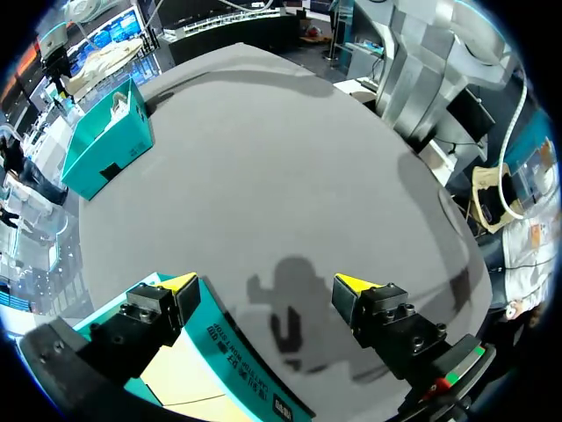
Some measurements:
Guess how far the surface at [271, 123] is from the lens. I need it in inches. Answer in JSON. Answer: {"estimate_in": 17.1}
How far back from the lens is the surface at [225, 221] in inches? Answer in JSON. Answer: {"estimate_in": 13.4}
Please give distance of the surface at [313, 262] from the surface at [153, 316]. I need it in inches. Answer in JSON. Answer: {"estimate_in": 11.2}
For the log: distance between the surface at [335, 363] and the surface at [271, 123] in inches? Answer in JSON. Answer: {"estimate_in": 21.4}
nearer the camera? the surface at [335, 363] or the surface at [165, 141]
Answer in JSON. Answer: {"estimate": "surface at [335, 363]"}
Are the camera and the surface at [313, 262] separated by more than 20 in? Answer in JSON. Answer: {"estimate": false}
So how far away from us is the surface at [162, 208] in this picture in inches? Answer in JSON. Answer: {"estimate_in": 13.9}
